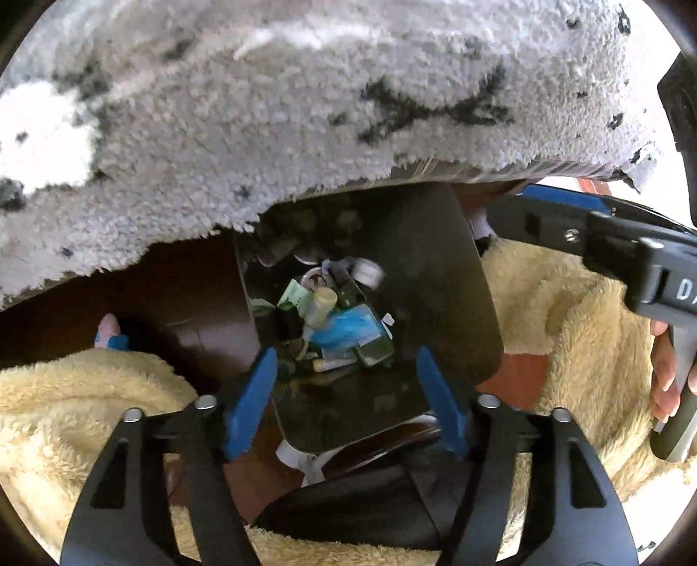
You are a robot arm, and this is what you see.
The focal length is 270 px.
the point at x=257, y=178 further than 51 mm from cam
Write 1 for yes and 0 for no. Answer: 1
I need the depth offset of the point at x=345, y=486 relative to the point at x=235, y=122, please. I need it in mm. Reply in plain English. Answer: 108 mm, approximately.
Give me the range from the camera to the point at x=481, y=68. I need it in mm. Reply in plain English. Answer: About 77 mm from the camera.
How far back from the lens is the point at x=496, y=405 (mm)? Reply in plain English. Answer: 68 mm or so.
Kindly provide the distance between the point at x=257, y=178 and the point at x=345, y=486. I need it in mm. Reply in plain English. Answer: Just about 238 mm.
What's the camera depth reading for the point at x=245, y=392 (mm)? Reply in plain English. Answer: Its depth is about 80 mm.
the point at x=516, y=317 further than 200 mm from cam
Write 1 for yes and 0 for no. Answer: 1
